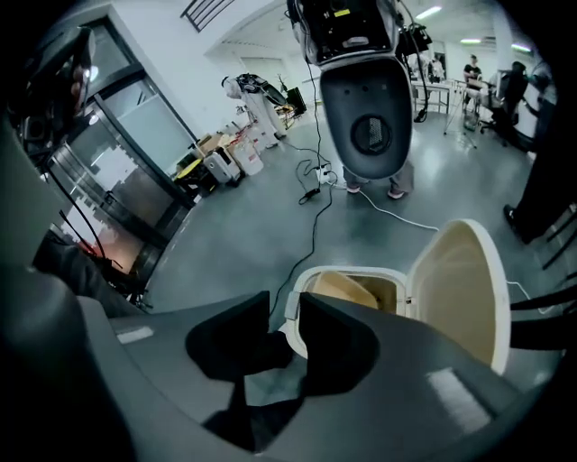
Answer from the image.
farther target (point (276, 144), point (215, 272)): point (276, 144)
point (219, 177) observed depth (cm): 173.7
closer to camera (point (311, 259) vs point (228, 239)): point (311, 259)
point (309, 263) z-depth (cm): 76.5
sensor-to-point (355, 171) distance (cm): 48.7
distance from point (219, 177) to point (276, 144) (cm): 119.1
